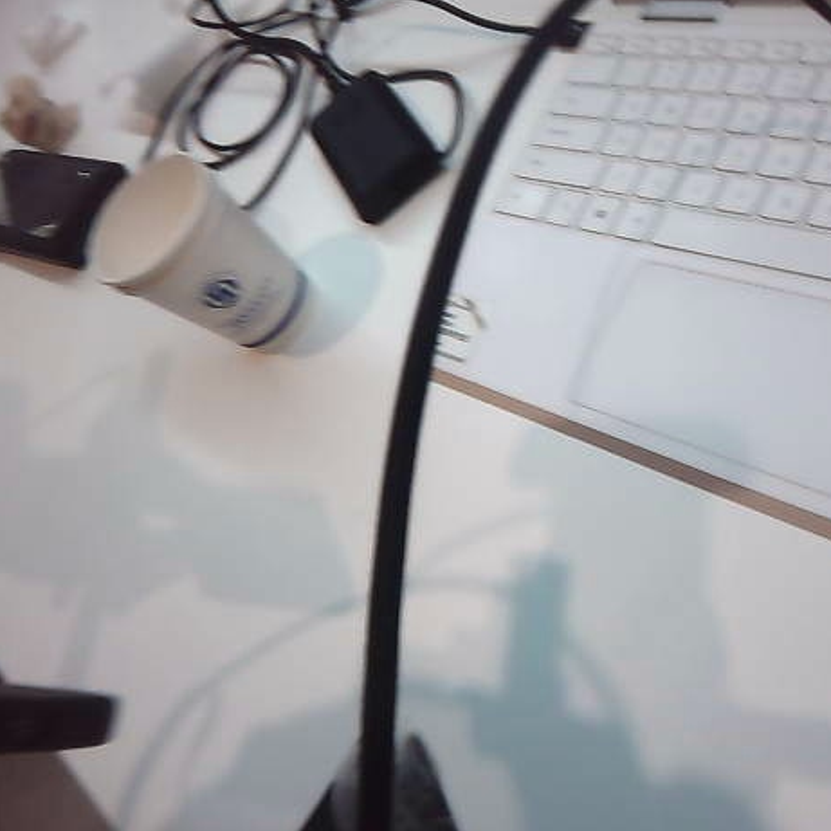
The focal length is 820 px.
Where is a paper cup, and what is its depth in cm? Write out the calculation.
Position in the image: (177, 247)
Edges: (173, 311), (230, 198)
Span in the image = √((230 - 173)² + (311 - 198)²) = 127 px
True span ≈ 6.1 cm
Distance from the camera = focal length × true span / span in the image = 820 × 6.1 / 127 = 39.4 cm
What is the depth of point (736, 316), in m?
0.315
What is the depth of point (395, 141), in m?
0.437
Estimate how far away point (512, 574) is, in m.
0.329
